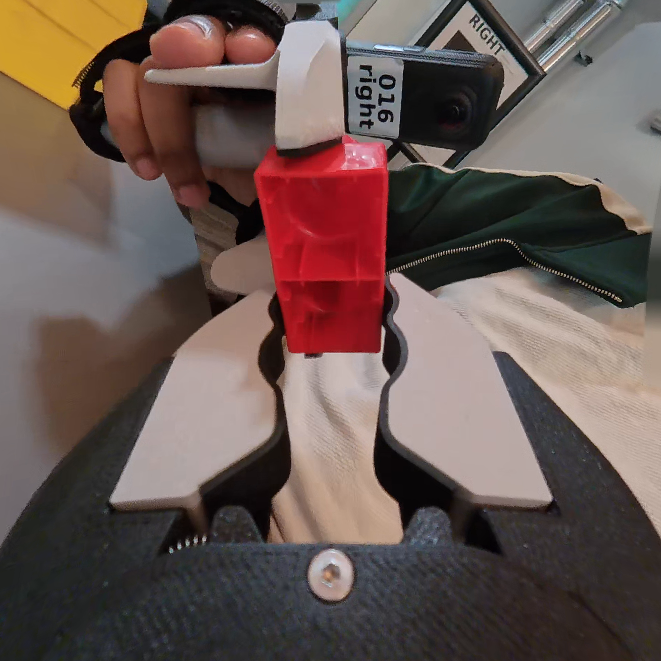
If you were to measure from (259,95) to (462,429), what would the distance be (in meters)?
0.15

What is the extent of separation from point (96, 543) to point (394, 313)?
8.0 cm

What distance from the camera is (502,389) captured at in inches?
3.27

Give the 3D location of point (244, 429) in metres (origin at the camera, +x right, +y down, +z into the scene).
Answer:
(-0.016, 0.019, 0.076)

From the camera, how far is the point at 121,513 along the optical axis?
6.3cm

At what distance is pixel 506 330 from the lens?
11.61 inches

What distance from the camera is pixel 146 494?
0.07m

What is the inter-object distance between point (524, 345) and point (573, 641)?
0.27 meters

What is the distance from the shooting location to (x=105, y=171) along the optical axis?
0.27m

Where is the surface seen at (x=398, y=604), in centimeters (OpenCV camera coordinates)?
(0.9, 3.4, 4.9)

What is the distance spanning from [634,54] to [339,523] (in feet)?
10.89

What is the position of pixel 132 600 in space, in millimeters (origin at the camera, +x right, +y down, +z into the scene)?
(-24, 33, 50)

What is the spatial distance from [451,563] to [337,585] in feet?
0.05

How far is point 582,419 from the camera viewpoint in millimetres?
256

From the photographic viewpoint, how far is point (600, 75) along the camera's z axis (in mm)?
2351

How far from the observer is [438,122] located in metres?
0.20

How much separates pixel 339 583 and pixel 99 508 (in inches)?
1.57

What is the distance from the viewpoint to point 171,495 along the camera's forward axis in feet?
0.21
